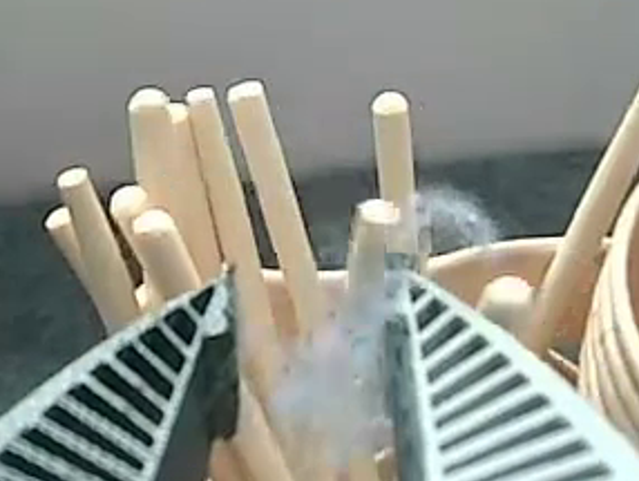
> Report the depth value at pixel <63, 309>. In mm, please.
355 mm
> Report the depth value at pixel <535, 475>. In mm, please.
95 mm
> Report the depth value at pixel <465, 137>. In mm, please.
423 mm
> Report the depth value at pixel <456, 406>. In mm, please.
105 mm
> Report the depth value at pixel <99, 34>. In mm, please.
349 mm
